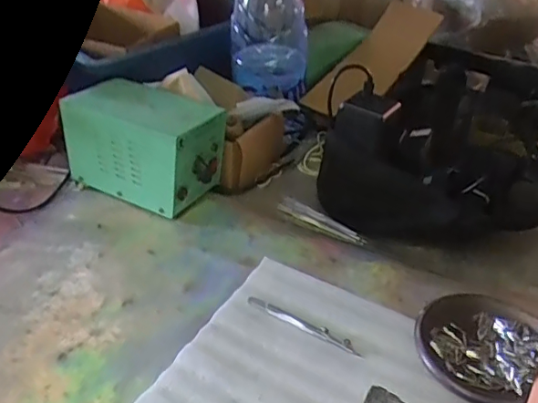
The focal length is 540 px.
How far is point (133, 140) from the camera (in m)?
0.569
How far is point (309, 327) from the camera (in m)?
0.463
